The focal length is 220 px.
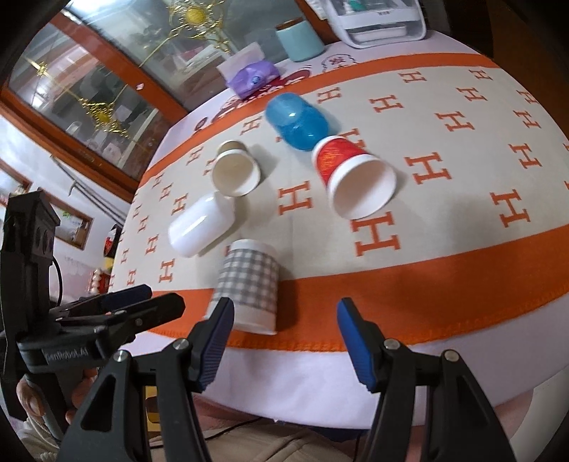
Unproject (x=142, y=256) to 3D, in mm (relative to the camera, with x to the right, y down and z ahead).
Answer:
(-330, 26, 427)

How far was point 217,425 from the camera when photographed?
247 mm

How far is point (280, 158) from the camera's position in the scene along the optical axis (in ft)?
1.045

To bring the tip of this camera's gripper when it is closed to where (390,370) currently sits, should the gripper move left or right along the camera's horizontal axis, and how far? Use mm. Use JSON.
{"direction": "right", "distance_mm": 38}

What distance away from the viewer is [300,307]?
21.8 centimetres

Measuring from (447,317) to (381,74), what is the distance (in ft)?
1.404

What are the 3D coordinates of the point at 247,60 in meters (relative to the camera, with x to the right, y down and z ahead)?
(-0.101, -0.493, 0.422)

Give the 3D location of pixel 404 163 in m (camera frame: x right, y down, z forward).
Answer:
(0.142, -0.097, 0.219)

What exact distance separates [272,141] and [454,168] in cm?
28.6

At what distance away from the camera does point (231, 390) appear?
0.709 feet

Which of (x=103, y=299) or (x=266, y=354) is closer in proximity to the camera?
(x=103, y=299)

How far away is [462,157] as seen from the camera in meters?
0.182

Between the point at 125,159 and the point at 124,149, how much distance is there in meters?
0.068

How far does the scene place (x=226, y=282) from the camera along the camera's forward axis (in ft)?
0.658

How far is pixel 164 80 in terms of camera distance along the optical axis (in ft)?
1.885

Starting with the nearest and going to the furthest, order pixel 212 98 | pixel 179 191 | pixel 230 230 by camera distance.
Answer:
pixel 230 230
pixel 179 191
pixel 212 98

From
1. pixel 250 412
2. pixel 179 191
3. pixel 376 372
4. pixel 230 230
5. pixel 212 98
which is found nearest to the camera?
pixel 376 372

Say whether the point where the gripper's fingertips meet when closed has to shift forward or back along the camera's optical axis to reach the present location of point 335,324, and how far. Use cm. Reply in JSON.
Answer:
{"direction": "forward", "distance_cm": 6.5}

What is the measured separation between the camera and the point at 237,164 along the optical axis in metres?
0.293

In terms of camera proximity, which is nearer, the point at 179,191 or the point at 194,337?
the point at 194,337

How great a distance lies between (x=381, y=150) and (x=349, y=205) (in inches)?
4.14

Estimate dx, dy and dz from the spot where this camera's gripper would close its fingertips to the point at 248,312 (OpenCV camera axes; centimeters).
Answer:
(-3.4, 2.4, 5.5)

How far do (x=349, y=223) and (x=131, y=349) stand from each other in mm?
485

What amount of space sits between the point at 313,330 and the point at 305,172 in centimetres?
20.0

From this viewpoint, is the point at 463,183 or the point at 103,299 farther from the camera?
the point at 463,183

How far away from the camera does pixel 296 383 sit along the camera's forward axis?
188mm

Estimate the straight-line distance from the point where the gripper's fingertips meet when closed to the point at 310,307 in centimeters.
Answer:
9.1
